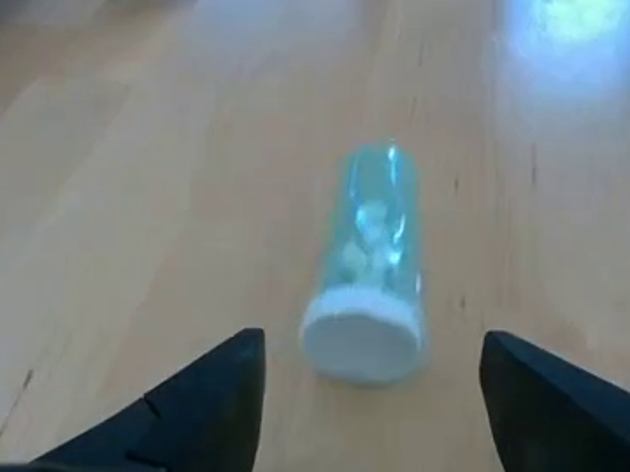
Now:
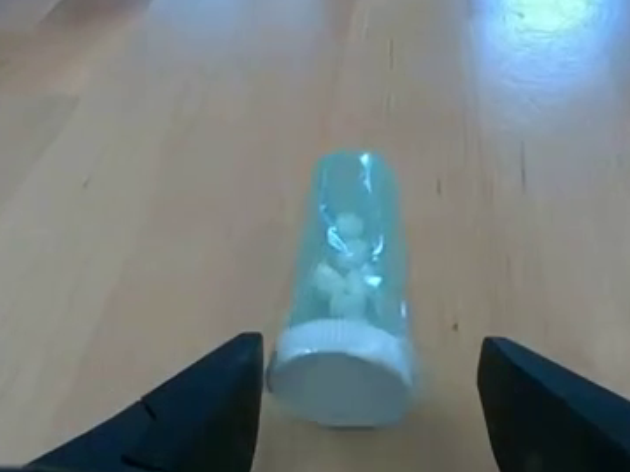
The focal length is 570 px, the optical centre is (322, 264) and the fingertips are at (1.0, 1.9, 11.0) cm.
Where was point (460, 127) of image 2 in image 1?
[479, 129]
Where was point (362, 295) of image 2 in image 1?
[383, 270]
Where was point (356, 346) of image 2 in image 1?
[376, 310]
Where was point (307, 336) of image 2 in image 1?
[334, 300]
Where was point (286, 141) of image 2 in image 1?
[320, 135]
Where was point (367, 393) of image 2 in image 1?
[383, 351]
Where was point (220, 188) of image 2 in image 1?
[257, 178]
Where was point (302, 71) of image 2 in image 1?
[337, 70]
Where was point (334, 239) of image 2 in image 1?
[360, 223]
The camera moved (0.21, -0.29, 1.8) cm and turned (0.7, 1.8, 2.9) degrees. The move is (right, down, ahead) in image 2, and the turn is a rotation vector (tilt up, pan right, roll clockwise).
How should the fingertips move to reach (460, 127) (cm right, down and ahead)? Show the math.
Same point in image 1: (479, 129)
Lens distortion: small
Corrected for the turn = (479, 129) rotated by (-0.7, -1.8, -2.9) degrees = (453, 130)
Parallax in x = 453 − 460 = -7 px, too small to triangulate
Estimated depth ≈ 18.0 cm
Right of the camera = (x − centre x) × depth ÷ focal length = (460 − 322) × 18.0 ÷ 570 = 4.4 cm
Down from the camera = (y − centre y) × depth ÷ focal length = (127 − 264) × 18.0 ÷ 570 = -4.3 cm
From the fingertips = (right, down, depth) − fingertips = (4.4, -4.3, 18.0) − (1.0, 1.9, 11.0) = (3.4, -6.2, 7.0) cm
If I closed now, would that point be between the fingertips? no
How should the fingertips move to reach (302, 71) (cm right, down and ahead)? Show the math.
Same point in image 1: (337, 70)
Lens distortion: small
Corrected for the turn = (337, 70) rotated by (-0.7, -1.8, -2.9) degrees = (309, 78)
Parallax in x = 309 − 302 = 7 px, too small to triangulate
Estimated depth ≈ 21.2 cm
Right of the camera = (x − centre x) × depth ÷ focal length = (302 − 322) × 21.2 ÷ 570 = -0.7 cm
Down from the camera = (y − centre y) × depth ÷ focal length = (71 − 264) × 21.2 ÷ 570 = -7.2 cm
From the fingertips = (right, down, depth) − fingertips = (-0.7, -7.2, 21.2) − (1.0, 1.9, 11.0) = (-1.7, -9.1, 10.2) cm
If I closed now, would that point be between the fingertips? no
